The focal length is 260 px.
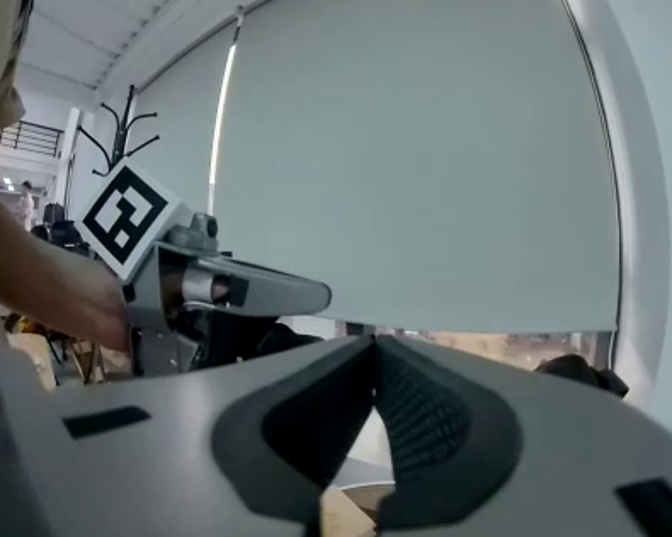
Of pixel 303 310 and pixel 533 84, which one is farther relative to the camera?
pixel 533 84

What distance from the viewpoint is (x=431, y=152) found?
0.710 meters

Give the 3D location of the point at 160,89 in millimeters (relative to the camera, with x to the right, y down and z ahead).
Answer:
(-1538, -1373, 1638)

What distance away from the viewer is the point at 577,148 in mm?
490

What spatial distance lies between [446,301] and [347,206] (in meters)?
0.454

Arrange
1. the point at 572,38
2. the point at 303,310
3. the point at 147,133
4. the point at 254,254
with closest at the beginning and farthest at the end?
the point at 303,310
the point at 572,38
the point at 254,254
the point at 147,133

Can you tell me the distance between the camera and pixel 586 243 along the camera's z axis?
528 mm

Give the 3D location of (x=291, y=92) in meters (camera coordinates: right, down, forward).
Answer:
(-0.218, -0.746, 0.949)

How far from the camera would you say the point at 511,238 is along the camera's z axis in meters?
0.634

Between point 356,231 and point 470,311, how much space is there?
448 millimetres

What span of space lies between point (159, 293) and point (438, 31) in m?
1.077

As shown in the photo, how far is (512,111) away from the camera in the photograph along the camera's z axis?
0.564 meters

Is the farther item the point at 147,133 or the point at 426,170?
the point at 147,133

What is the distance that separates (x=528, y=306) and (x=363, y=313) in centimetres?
52.3

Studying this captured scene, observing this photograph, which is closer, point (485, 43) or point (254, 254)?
point (485, 43)

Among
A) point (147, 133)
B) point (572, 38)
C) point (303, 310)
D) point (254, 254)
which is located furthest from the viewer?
point (147, 133)

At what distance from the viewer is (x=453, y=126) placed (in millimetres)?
661

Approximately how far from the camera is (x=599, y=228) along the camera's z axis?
50.0 cm

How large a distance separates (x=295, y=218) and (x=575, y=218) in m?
0.956

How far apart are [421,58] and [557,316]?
3.172 feet

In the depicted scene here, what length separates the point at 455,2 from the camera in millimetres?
560

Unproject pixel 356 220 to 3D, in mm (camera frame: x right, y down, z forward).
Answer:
(68, -164, 865)

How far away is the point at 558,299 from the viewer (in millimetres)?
588
